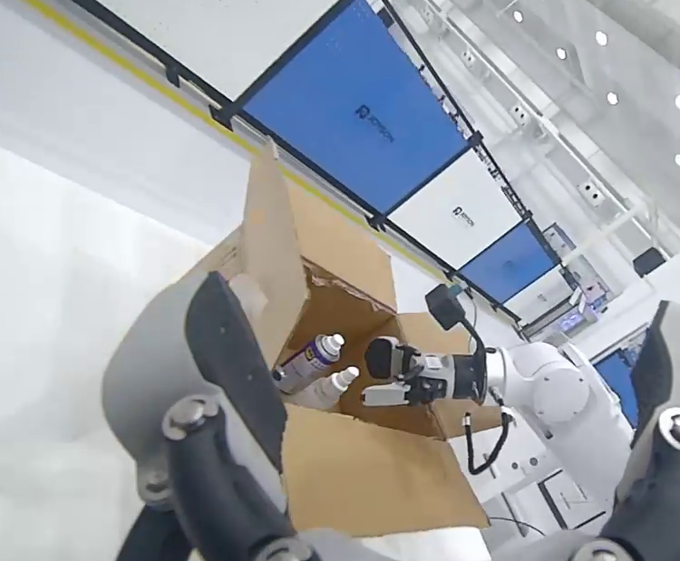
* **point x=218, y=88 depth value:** 254.2 cm
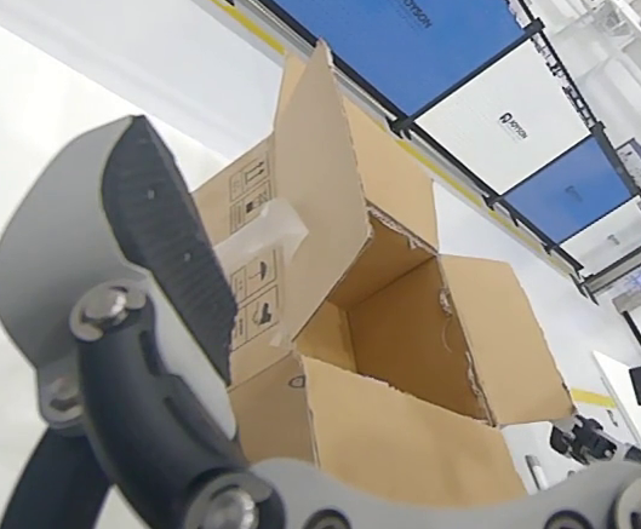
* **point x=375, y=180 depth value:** 69.3 cm
